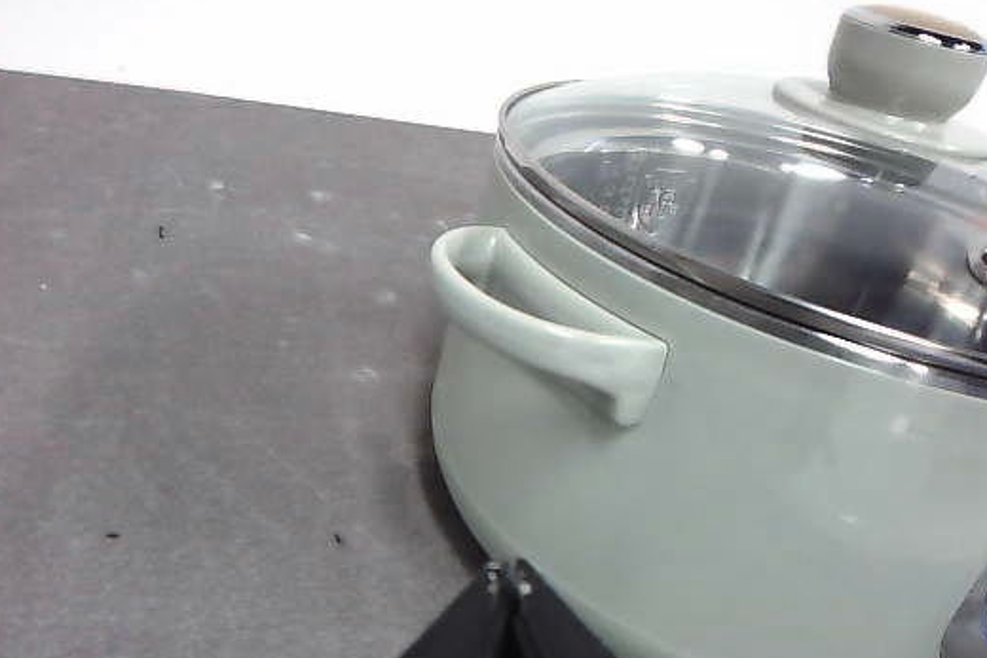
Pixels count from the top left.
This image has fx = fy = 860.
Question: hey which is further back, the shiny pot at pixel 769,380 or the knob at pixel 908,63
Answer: the knob

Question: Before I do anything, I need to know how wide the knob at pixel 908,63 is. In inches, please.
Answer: 1.2 inches

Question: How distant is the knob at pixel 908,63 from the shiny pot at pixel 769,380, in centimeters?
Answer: 12.0 centimeters

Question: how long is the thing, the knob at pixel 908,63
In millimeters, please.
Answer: 44 millimeters

